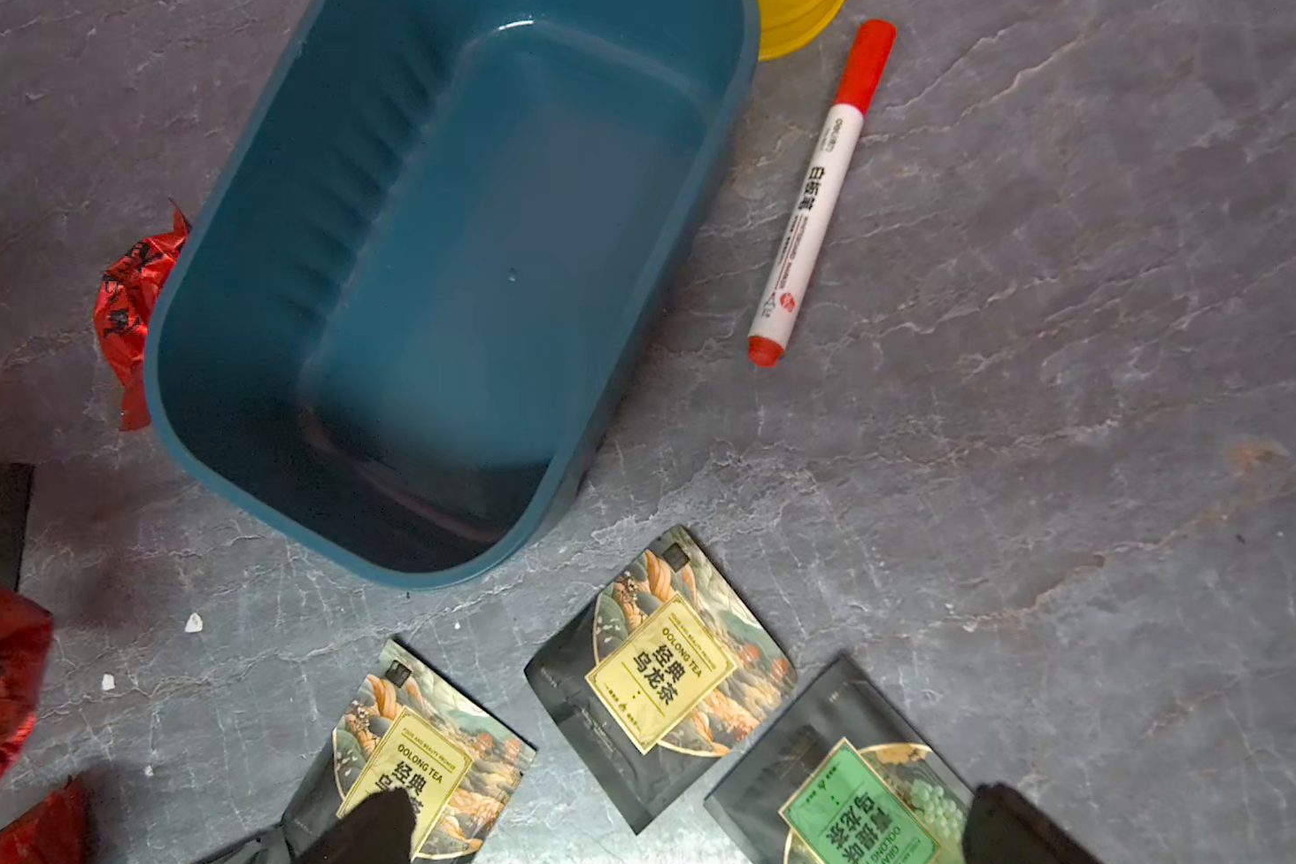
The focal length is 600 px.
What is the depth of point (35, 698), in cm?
22.8
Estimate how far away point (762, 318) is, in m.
0.244
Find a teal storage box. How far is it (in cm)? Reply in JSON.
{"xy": [411, 301], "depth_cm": 27.4}
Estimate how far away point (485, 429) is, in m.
0.265
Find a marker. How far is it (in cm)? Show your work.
Position in the image: (806, 230)
Edge pixels: (759, 366), (881, 20)
Size in the image = √((881 − 759)² + (366 − 20)²) = 367 px
Actual size ≈ 14.6 cm
Depth = focal length × actual size ÷ size in the image = 600 × 14.6 ÷ 367 = 23.9 cm
